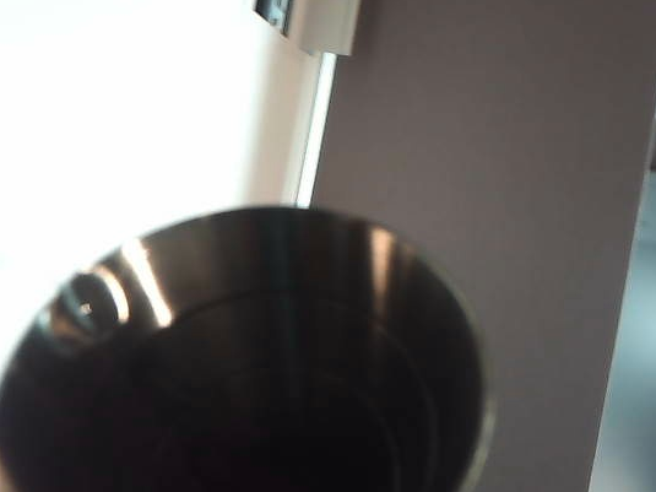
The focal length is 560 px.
How much distance separates the camera from the point at (423, 249)? Reply in plain English. Answer: Depth: 55.2 centimeters.
How much distance separates the camera from the point at (253, 30)? Reply in plain English. Answer: Depth: 51.0 centimeters.
How much distance separates the camera from the point at (576, 135)? Reply in plain English. Answer: Depth: 49.3 centimeters.
How much distance separates the camera from the point at (470, 88)? Reply in plain English. Answer: Depth: 53.9 centimeters.
How much distance separates the camera from the point at (477, 271)? Reply in plain English. Answer: Depth: 52.8 centimeters.
How much distance separates the camera from the point at (221, 150)? Reply in plain English. Answer: Depth: 49.9 centimeters.
